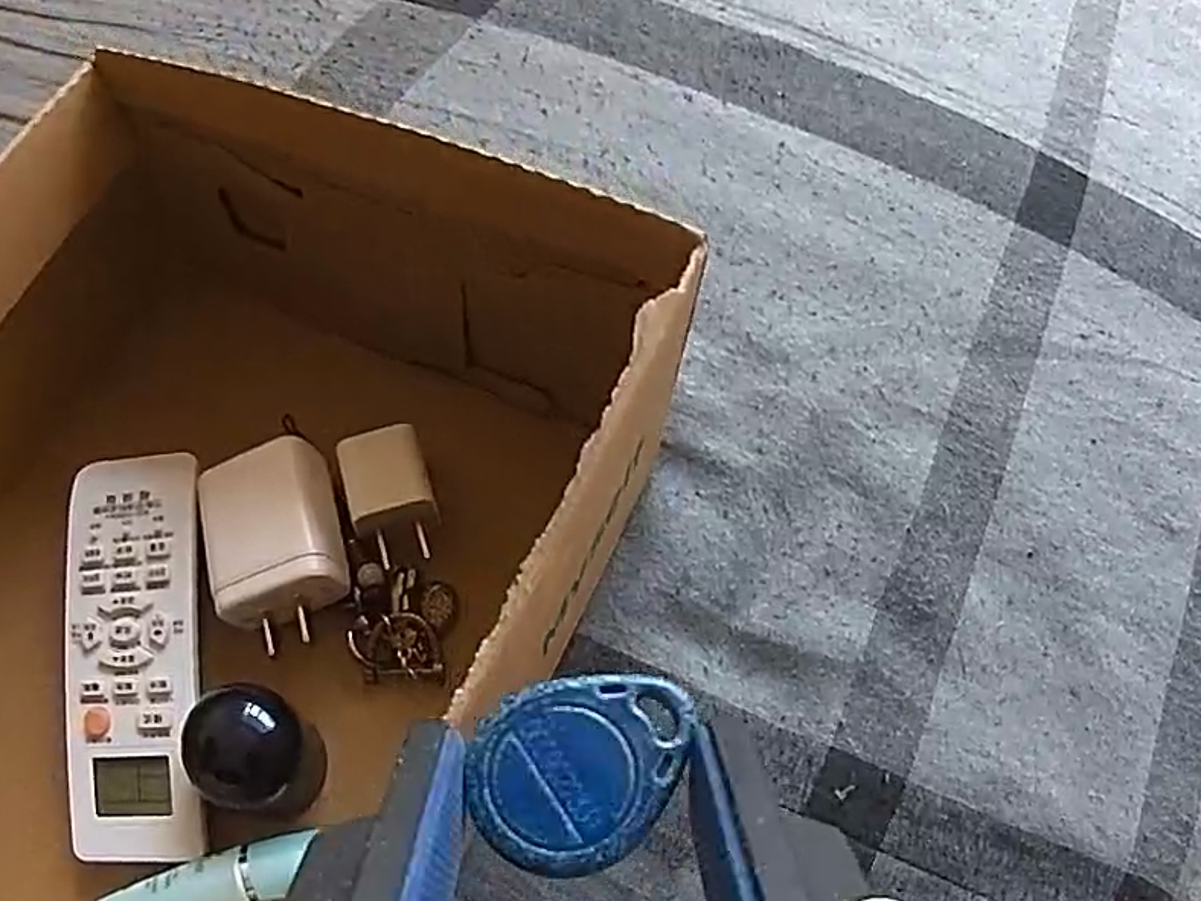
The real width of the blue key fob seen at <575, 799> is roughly 0.027 meters.
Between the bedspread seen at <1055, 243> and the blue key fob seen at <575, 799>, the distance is 0.358 meters.
